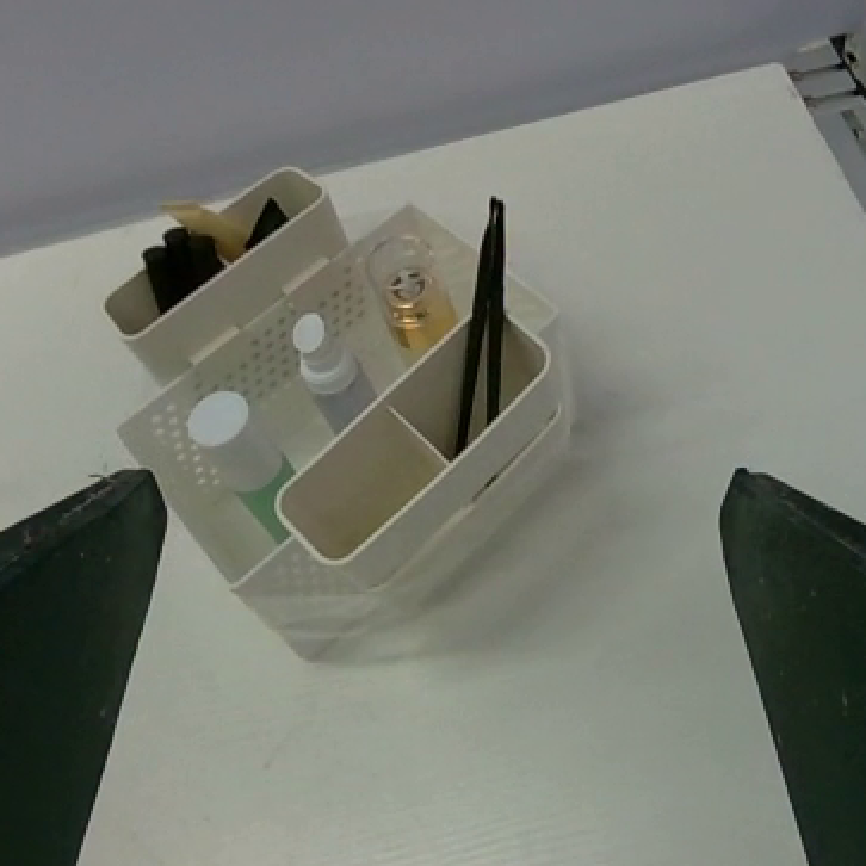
Q: Taking the top-left corner as the origin, which would have the minimum y pixel coordinate, the amber bottle at x=409, y=297 or the white-capped bottle at x=225, y=437?
A: the amber bottle
Q: Trimming the picture strip by strip from its bottom, does the amber bottle at x=409, y=297 survive longer than the white-capped bottle at x=225, y=437?
A: yes
Q: Would the white-capped bottle at x=225, y=437 sit on the right once the photo is rotated through 180 degrees?
A: yes
Q: For someone facing the lens head-on, which arm, left or right, could reach the white-capped bottle at x=225, y=437 without crossing their body?
A: right
